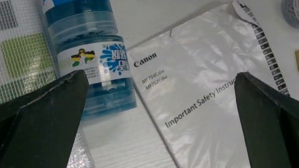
The side of the gripper that the booklet located at x=209, y=121 is on is the right.
Depth-wise, along the approach, the booklet located at x=209, y=121 lies in front of the fingers by 5.9 cm.
